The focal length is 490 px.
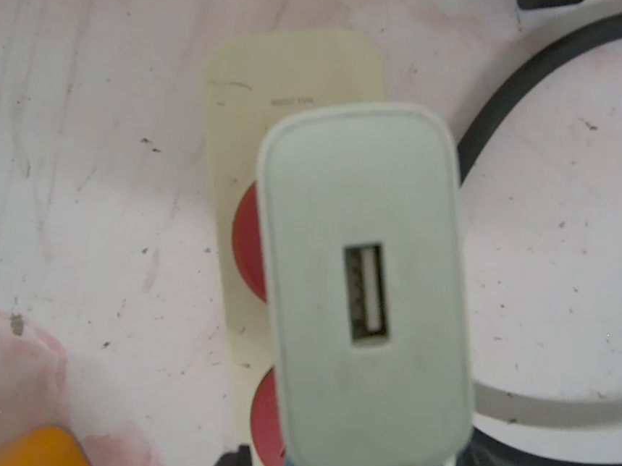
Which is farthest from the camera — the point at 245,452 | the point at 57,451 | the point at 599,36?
the point at 57,451

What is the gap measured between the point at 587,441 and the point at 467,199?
0.268 feet

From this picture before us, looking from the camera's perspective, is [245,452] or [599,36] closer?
[245,452]

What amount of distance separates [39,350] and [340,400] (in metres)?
0.127

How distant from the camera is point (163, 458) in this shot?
160 millimetres

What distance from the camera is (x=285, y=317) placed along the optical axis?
0.063 metres

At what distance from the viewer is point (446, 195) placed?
61 millimetres

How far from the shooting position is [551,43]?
13.8 cm

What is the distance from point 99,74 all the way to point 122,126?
0.049 feet

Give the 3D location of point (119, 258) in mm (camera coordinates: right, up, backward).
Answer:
(-56, -7, -153)

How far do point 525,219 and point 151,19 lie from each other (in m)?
0.124

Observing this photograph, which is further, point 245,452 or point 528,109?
point 528,109

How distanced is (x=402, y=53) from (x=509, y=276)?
7.1 centimetres

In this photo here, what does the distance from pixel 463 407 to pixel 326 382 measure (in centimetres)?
1.9

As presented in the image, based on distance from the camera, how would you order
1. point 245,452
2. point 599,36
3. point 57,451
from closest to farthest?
point 245,452 → point 599,36 → point 57,451

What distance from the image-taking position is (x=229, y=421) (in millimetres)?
157

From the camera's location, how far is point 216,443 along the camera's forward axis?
0.158 meters

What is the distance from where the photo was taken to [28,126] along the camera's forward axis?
14.9 centimetres

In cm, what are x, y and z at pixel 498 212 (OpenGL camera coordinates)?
(5.8, 0.6, -14.4)

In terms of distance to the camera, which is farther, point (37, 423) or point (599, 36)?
point (37, 423)

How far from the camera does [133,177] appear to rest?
0.490 ft

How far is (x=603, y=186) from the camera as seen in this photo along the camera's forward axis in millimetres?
141

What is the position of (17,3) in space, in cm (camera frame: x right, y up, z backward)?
(-8.3, 6.2, -14.5)
